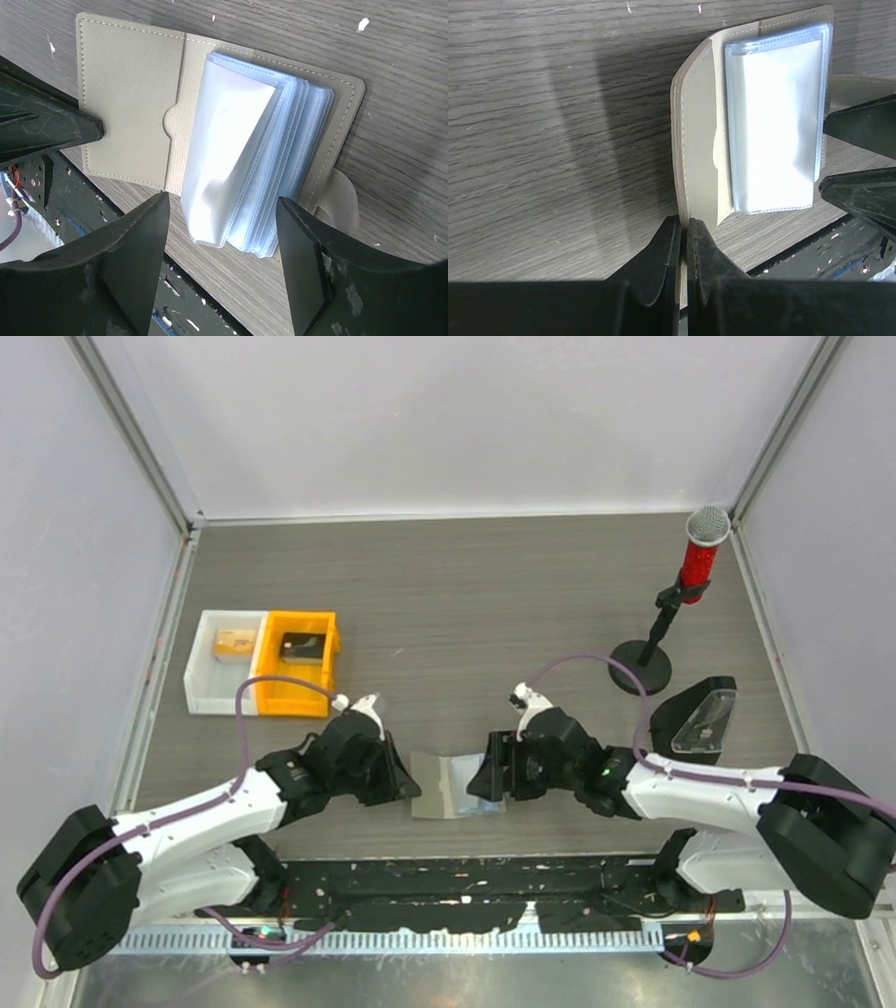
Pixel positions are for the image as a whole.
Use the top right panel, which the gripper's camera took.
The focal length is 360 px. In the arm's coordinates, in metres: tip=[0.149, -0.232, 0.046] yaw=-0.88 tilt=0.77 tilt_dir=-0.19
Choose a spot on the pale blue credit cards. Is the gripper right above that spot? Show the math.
Pale blue credit cards: pixel (773, 124)
Where the gripper would land: (638, 197)
Offset right in the image ≈ 0.068 m
Offset up in the image ≈ 0.031 m
Image right, in the arm's axes = (cos(yaw), sin(yaw)) = (cos(-0.88), sin(-0.88)) = (0.637, -0.771)
Image up, in the arm's axes = (-sin(yaw), cos(yaw)) = (0.771, 0.637)
Move = offset right × image right + offset up × image up = 0.068 × (0.637, -0.771) + 0.031 × (0.771, 0.637) = (0.067, -0.033) m
New position = tip + move = (0.149, -0.232) + (0.067, -0.033) = (0.216, -0.265) m
Distance to move = √(0.067² + (-0.033)²) = 0.075 m
Lined up (within 0.02 m)? 0.075 ≥ 0.02, so no
